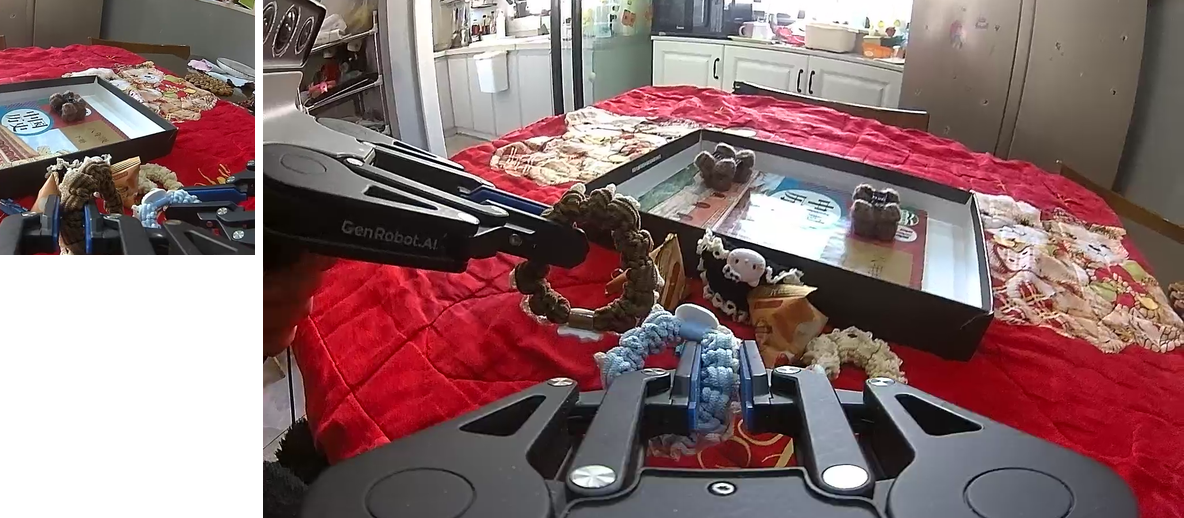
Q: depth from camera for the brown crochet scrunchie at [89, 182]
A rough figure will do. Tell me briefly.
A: Estimated at 6 inches.
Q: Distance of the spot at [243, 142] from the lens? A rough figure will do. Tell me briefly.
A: Depth: 18 inches.
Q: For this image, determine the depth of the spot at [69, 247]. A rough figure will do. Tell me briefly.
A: Around 5 inches.
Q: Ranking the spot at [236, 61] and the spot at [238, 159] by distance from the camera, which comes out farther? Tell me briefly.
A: The spot at [236, 61] is the farther one.
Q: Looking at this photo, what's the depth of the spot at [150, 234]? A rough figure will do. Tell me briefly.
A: Estimated at 4 inches.
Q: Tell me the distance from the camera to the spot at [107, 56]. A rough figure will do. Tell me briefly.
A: Depth: 31 inches.
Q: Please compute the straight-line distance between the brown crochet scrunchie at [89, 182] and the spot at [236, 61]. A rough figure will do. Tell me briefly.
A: I get 44 inches.
